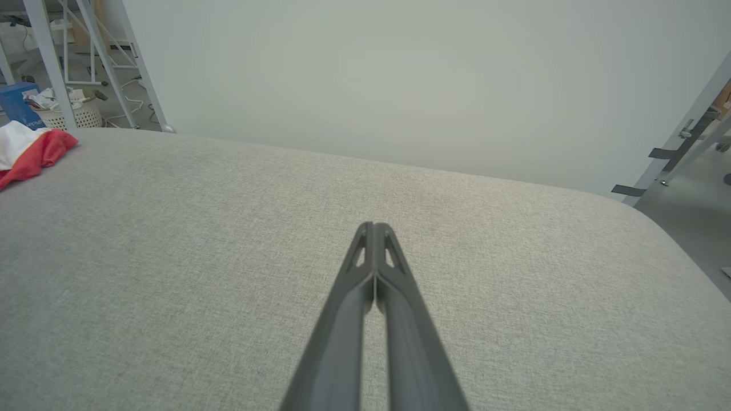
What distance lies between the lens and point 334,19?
1.713ft

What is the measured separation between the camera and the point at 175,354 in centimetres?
20.0

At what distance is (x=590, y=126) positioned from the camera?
1.711ft

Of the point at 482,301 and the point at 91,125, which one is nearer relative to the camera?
the point at 482,301

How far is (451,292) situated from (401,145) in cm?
44.4

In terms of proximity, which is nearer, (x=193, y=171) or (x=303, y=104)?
(x=193, y=171)

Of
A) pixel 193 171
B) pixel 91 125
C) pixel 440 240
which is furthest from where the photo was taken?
pixel 91 125

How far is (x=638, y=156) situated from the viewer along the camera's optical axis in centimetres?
52.8

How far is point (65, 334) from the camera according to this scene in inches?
8.09

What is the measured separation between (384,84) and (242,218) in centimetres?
40.9

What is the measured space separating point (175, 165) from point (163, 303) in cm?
23.5

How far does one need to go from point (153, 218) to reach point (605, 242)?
0.520 m

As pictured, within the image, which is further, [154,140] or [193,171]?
[154,140]

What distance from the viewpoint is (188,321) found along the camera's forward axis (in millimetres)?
218

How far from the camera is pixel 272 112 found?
2.210 ft

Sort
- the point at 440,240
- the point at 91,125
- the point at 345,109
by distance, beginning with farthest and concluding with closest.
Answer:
the point at 91,125 > the point at 345,109 > the point at 440,240

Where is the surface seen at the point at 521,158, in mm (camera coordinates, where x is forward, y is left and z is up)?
(591, -331, 97)

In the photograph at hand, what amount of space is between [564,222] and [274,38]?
610mm

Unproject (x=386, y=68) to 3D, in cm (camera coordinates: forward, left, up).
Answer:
(55.1, -4.4, 26.8)

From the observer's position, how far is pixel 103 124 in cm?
131.6

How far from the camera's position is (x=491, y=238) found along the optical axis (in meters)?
0.312

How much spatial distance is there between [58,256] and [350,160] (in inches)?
14.14

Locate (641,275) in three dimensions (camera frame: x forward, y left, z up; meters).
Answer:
(0.291, -0.298, -0.078)
